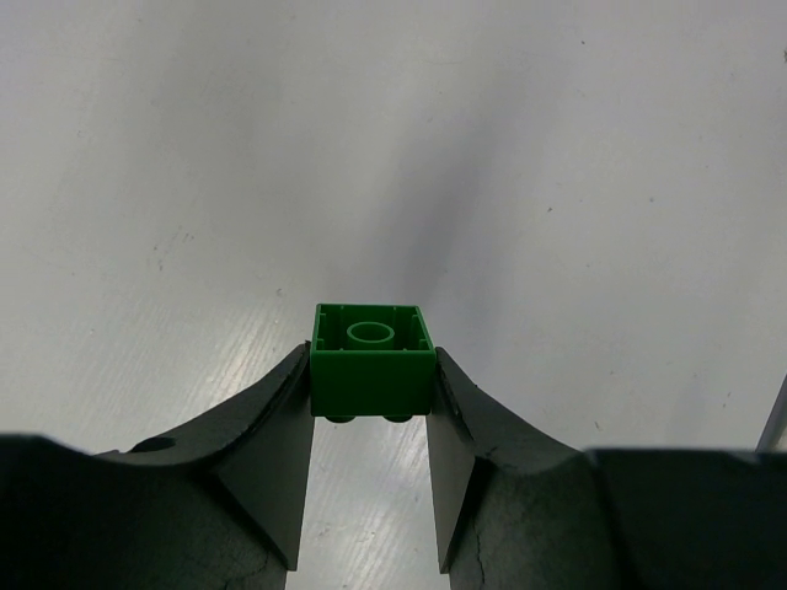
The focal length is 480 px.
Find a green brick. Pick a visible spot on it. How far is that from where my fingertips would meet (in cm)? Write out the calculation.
Where the fingertips would meet: at (372, 355), depth ≈ 14.9 cm
Green brick: at (373, 354), depth ≈ 12.0 cm
Ahead = object depth - fingertip depth = 12.0 - 14.9 = -2.9 cm
Right of the fingertips ≈ 0.1 cm
Down from the fingertips ≈ -0.4 cm
Straight-line distance = sqrt(ahead^2 + right^2 + down^2) = sqrt((-2.9)^2 + 0.1^2 + (-0.4)^2) = 2.9 cm
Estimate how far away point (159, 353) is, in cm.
26.4
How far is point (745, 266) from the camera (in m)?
0.309
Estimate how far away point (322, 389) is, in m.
0.122
